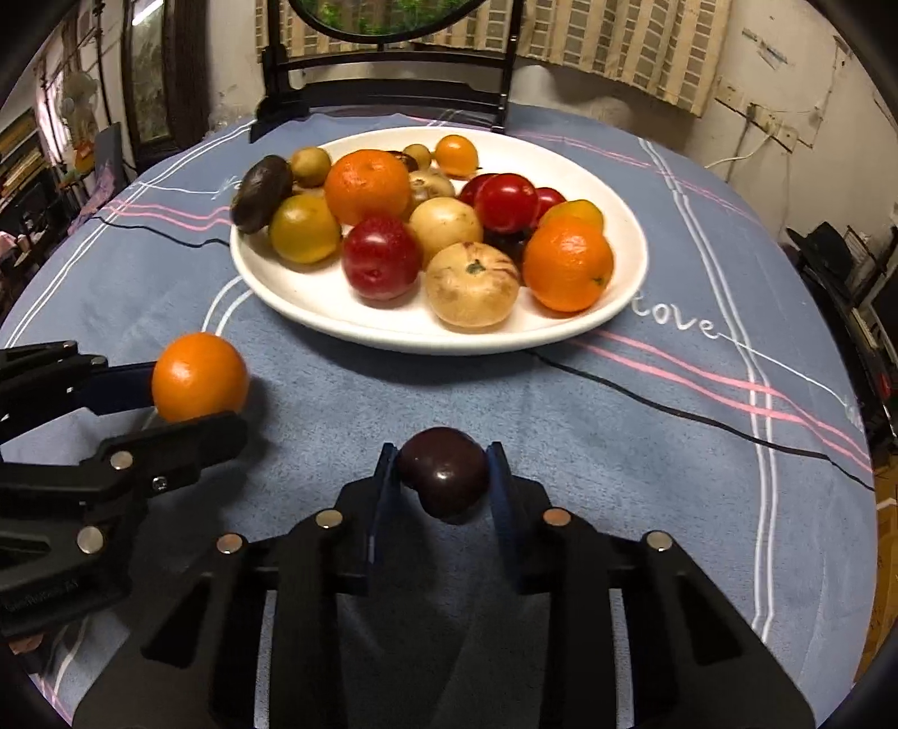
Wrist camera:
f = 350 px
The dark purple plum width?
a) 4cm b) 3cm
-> b
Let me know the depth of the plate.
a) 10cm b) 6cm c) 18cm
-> c
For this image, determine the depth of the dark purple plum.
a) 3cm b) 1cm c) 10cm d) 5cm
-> c
